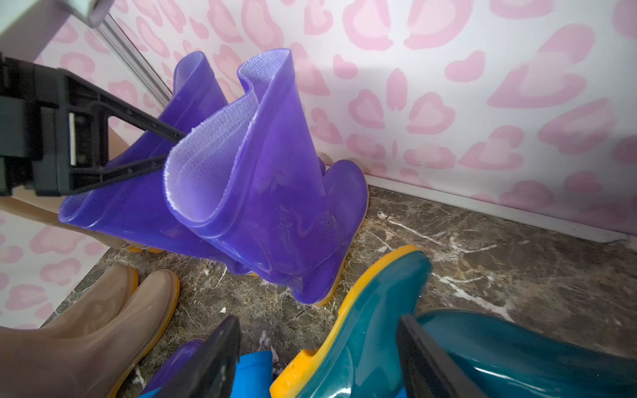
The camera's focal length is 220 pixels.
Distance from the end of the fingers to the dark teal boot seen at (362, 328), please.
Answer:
166 mm
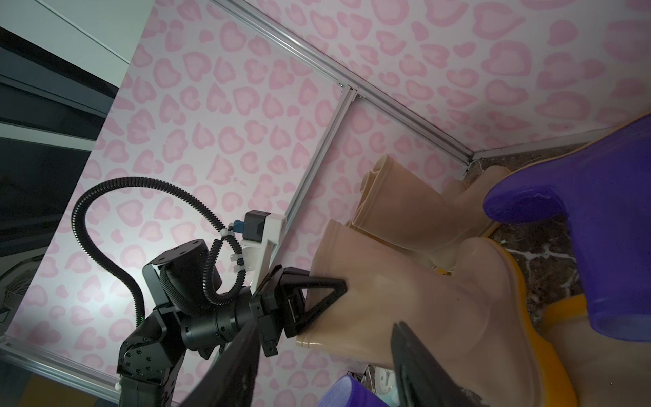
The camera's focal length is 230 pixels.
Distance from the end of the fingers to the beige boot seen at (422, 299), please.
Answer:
216 mm
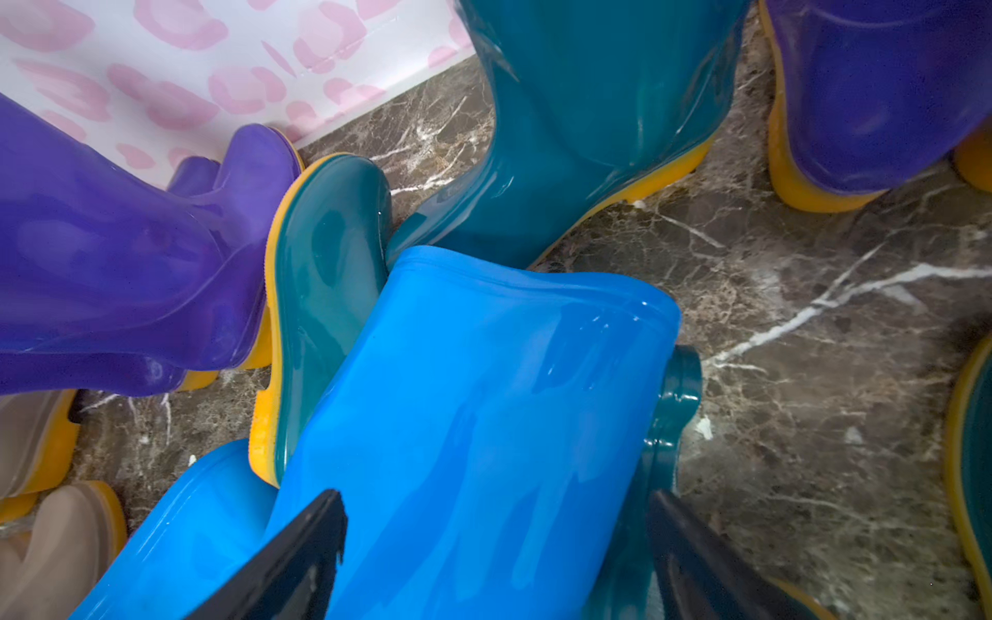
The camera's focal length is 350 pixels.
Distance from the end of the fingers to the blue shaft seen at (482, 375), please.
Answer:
64 mm
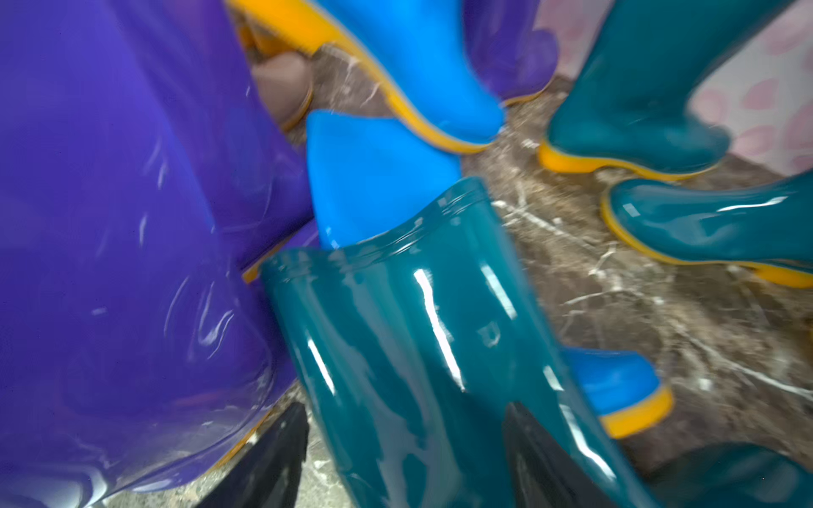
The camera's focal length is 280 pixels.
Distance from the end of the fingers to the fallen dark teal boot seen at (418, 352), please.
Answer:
83 mm
